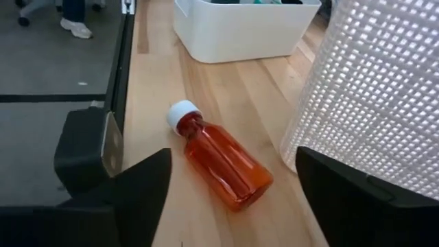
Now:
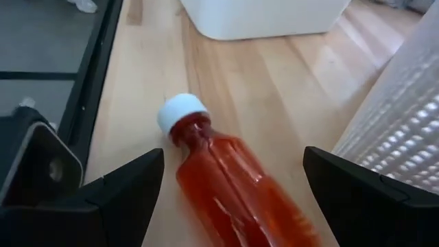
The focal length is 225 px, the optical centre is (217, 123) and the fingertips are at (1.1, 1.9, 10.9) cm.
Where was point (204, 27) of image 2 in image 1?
[196, 54]
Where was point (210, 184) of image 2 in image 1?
[205, 154]
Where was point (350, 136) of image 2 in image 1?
[291, 125]
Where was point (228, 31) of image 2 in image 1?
[215, 56]
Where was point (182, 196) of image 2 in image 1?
[188, 164]
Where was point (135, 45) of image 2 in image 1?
[145, 69]
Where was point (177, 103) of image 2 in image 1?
[179, 107]
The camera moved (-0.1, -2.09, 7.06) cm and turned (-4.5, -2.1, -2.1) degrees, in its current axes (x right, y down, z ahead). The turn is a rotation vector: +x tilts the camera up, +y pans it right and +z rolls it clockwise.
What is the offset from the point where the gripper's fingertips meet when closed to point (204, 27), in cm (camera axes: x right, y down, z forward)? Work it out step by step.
Same point in image 1: (196, 54)
Lens distortion: small
Corrected for the turn = (196, 54) rotated by (4.5, 2.1, 2.1) degrees = (207, 34)
Shift in y = 34 - 27 = 7 px, too small to triangulate
Estimated depth ~ 22.1 cm
Right of the camera = (x - centre x) * depth / focal length = (204 - 217) * 22.1 / 225 = -1.3 cm
Down from the camera = (y - centre y) * depth / focal length = (27 - 123) * 22.1 / 225 = -9.4 cm
From the fingertips = (right, down, depth) - fingertips = (-1.3, -9.4, 22.1) - (1.1, 1.9, 10.9) = (-2.4, -11.3, 11.2) cm
Would the fingertips close on that exact spot? no
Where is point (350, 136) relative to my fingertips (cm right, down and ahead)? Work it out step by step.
Same point in image 1: (291, 125)
Lens distortion: small
Corrected for the turn = (291, 125) rotated by (4.5, 2.1, 2.1) degrees = (301, 110)
Shift in x = 301 - 350 = -49 px
Pixels from centre = 301 - 217 = 84 px
Depth = (focal length * move right - pixels from centre * move ahead) / shift = (225 * (-0.1) - 84 * 7.06) / (-49) = (-22.5 - 593.04) / (-49) = -615.54 / (-49) = 12.6 cm
Right of the camera = (x - centre x) * depth / focal length = (350 - 217) * 12.6 / 225 = 7.4 cm
Down from the camera = (y - centre y) * depth / focal length = (136 - 123) * 12.6 / 225 = 0.7 cm
From the fingertips = (right, down, depth) - fingertips = (7.4, 0.7, 12.6) - (1.1, 1.9, 10.9) = (6.3, -1.2, 1.7) cm
Would the fingertips close on that exact spot? no
